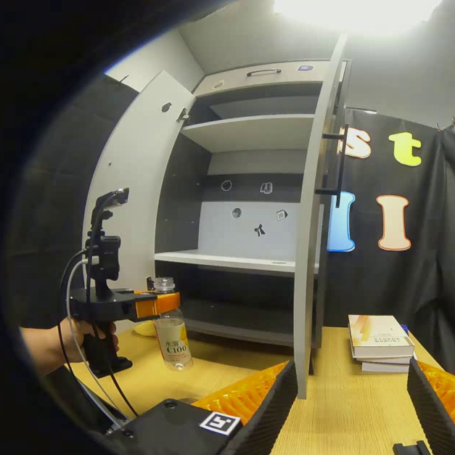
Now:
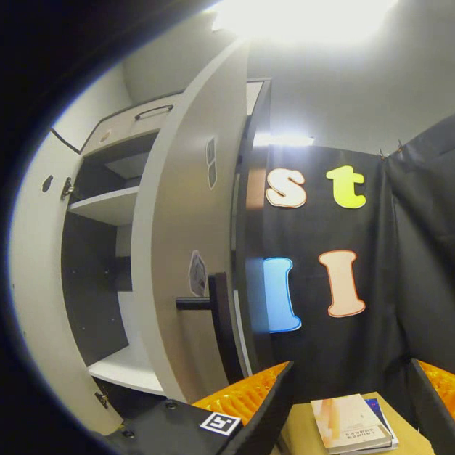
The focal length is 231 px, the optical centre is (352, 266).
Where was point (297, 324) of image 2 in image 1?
[351, 246]
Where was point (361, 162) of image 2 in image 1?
[420, 131]
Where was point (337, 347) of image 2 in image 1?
[382, 273]
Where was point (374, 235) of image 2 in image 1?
[426, 190]
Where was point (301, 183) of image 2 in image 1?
[367, 141]
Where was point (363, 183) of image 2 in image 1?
[420, 147]
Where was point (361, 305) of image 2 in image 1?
[407, 243]
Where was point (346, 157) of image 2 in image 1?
[406, 126]
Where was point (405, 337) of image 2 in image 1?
[441, 281]
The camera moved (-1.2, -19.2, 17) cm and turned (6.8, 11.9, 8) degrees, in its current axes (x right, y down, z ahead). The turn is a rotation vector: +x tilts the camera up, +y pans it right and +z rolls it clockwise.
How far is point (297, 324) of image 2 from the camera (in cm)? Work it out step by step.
In image 1: (351, 246)
Lens distortion: too large to triangulate
Depth ≈ 77.3 cm
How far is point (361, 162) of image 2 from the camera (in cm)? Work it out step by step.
In image 1: (420, 131)
Lens distortion: too large to triangulate
Depth ≈ 113.2 cm
